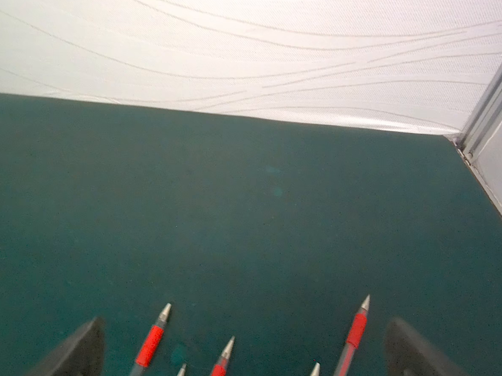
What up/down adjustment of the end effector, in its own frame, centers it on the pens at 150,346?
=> 156 mm down
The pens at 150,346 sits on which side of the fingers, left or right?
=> left
